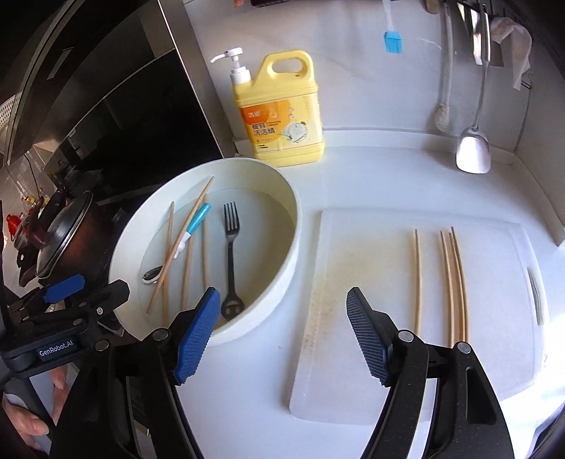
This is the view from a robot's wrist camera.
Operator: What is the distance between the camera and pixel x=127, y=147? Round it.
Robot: Maybe 39 centimetres.
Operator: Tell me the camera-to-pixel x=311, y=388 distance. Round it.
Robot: The depth is 18 centimetres.
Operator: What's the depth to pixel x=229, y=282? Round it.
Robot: It's roughly 25 centimetres from the lens.
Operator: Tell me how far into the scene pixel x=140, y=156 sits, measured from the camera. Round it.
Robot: Close to 41 centimetres.
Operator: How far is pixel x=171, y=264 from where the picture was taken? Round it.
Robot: 29 centimetres.
